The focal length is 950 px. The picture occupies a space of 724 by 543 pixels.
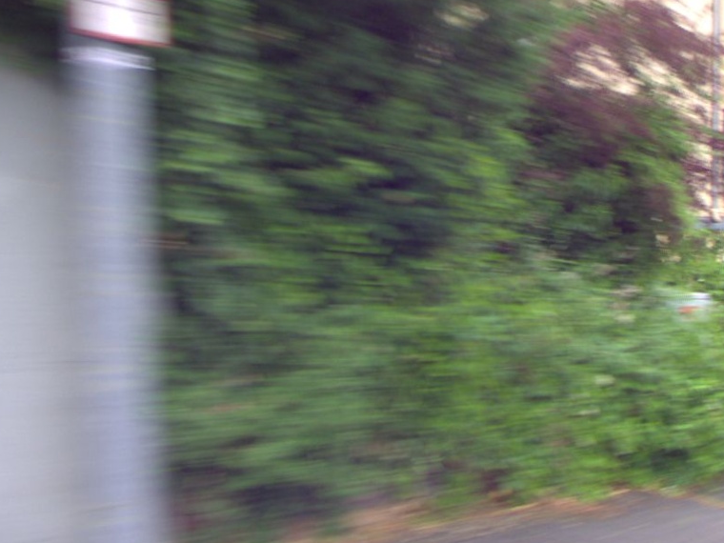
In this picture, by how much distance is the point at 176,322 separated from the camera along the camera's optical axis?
14.0 feet

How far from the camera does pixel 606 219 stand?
8480mm

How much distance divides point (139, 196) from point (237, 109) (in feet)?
1.92

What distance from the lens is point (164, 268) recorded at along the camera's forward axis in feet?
14.1

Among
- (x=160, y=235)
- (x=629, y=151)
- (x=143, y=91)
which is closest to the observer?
(x=143, y=91)

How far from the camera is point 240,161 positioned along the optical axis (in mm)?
4307

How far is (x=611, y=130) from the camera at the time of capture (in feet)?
25.5

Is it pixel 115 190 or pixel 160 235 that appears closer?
pixel 115 190

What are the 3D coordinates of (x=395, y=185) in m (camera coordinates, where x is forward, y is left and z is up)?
(5.03, -0.18, 0.44)

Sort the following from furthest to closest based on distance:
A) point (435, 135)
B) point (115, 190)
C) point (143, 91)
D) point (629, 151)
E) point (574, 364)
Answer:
1. point (629, 151)
2. point (574, 364)
3. point (435, 135)
4. point (143, 91)
5. point (115, 190)

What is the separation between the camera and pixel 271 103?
4.69 m

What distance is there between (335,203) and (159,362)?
1362 millimetres

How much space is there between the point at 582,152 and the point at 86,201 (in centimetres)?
539

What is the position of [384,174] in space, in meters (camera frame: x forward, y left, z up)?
(5.06, -0.12, 0.50)

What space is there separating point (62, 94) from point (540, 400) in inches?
141

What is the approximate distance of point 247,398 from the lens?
4.43 meters

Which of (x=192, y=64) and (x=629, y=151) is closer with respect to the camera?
(x=192, y=64)

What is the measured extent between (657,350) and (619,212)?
82.4 inches

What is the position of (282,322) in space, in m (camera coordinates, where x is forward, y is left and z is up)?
(4.42, 0.38, -0.23)

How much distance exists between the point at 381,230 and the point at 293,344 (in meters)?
0.76

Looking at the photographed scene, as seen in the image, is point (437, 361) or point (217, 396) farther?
point (437, 361)

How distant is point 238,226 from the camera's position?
4.55 meters

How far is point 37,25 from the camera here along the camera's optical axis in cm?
385
